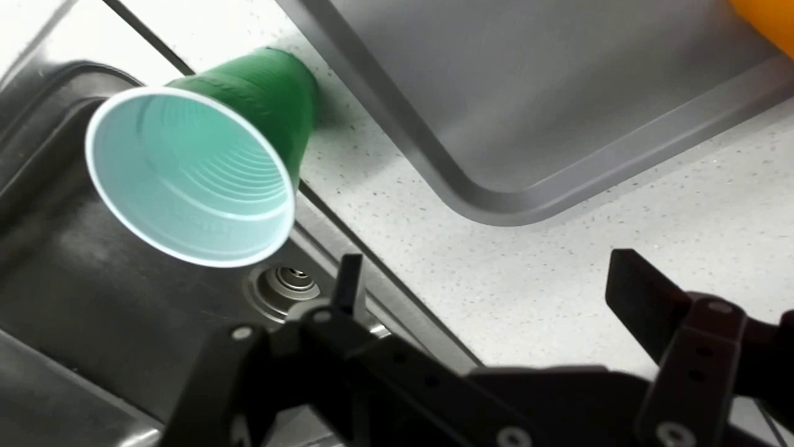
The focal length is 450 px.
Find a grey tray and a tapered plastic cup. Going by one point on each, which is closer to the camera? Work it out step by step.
Grey tray: at (536, 97), depth ≈ 28.0 cm
Tapered plastic cup: at (196, 141), depth ≈ 25.5 cm
Depths: 25.5 < 28.0
Answer: tapered plastic cup
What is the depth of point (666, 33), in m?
0.25
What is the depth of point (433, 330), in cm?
41.6
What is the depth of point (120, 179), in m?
0.21
